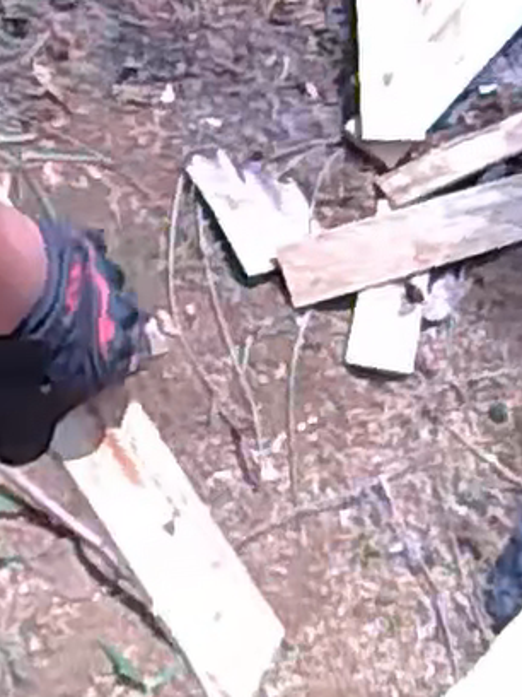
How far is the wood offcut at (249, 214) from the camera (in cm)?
168.1
